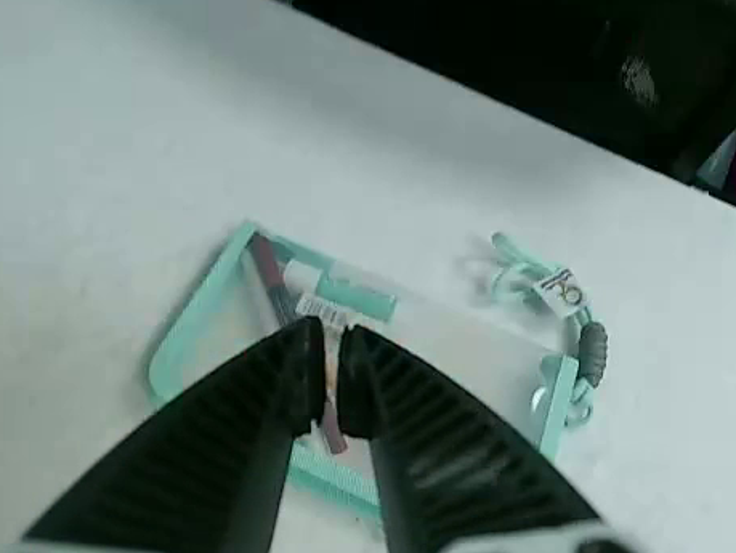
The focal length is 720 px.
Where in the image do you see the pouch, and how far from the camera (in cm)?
(178, 334), 40.8 cm

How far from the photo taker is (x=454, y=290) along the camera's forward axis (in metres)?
0.456

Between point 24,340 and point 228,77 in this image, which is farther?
point 228,77

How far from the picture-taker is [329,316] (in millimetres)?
432

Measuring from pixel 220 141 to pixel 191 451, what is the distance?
0.423 metres

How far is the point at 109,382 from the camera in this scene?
0.392 meters

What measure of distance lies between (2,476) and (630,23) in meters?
0.498

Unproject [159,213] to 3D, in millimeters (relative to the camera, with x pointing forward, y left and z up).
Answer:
(459, 132, 40)

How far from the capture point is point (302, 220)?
1.546 feet

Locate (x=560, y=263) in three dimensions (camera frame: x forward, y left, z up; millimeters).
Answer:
(480, -128, 9)

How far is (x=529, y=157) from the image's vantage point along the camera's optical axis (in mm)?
532

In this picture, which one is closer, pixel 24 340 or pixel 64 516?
pixel 64 516

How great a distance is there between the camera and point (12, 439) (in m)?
0.368

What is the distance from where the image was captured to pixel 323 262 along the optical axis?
454 millimetres

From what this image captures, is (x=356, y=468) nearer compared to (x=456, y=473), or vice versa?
(x=456, y=473)

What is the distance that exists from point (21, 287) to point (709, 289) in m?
0.431

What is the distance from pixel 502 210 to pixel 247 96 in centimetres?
20.4

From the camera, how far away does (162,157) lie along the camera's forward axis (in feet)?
1.596
